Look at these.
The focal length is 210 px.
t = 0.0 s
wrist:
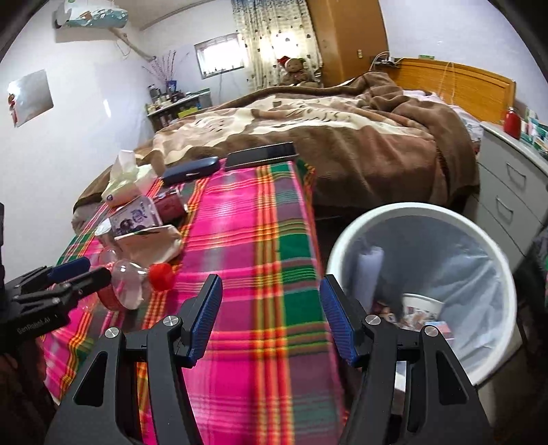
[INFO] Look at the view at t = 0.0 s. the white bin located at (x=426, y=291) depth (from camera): 24.3 cm.
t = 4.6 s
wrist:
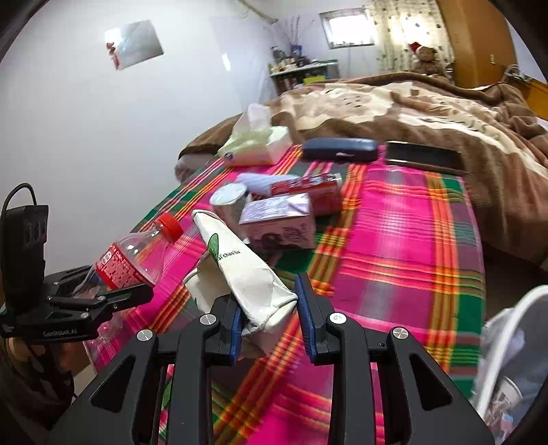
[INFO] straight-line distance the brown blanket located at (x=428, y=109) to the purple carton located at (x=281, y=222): 88.0 cm.
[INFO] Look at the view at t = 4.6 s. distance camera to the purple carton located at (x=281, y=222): 20.5 cm.
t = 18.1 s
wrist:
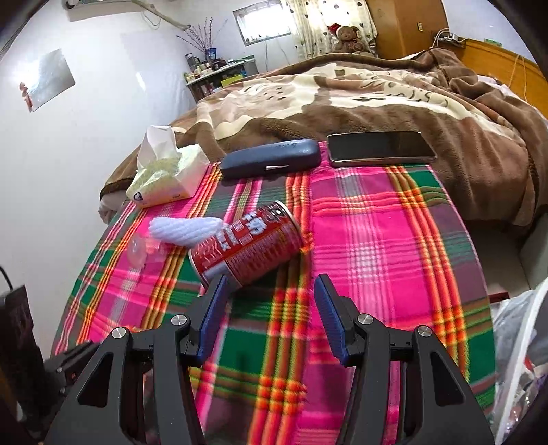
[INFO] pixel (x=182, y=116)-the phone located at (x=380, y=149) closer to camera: The phone located at (x=380, y=149).
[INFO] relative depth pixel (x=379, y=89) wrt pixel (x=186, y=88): -124.5 cm.
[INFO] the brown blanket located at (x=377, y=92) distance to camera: 57.7 cm.
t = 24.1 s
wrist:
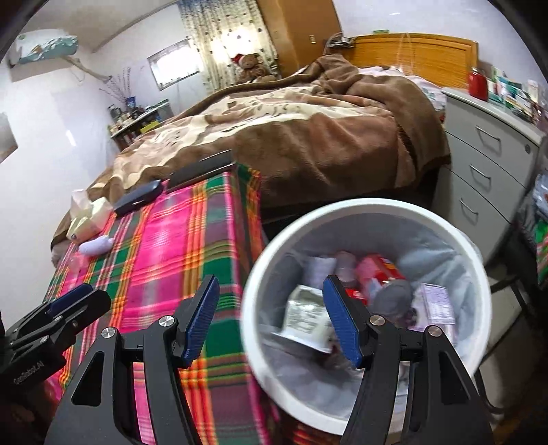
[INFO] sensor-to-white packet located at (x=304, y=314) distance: 19.6 cm.
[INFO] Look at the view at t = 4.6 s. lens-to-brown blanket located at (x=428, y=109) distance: 57.5 cm.
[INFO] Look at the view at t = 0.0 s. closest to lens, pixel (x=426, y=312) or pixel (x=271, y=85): Pixel (x=426, y=312).
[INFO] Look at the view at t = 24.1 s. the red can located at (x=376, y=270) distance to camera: 20.5 cm.
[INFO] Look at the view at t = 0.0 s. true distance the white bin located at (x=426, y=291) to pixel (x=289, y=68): 258.6 cm.
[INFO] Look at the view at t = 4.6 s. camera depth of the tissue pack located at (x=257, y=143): 39.1 cm.
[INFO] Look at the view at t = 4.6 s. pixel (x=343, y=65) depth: 182.3 cm.
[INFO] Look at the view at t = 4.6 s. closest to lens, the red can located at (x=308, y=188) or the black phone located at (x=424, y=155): The red can.
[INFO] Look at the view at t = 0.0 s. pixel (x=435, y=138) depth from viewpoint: 51.3 cm.
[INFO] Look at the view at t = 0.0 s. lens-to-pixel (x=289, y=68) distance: 194.4 cm.
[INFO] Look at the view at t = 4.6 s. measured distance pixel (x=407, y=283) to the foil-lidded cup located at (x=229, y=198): 20.8 cm.
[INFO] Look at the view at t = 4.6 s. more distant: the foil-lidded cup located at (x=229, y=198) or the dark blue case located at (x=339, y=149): The dark blue case.
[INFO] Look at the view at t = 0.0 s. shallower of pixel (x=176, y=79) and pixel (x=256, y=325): Pixel (x=256, y=325).
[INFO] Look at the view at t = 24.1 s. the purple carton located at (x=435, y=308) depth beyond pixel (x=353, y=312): 5.8 cm.
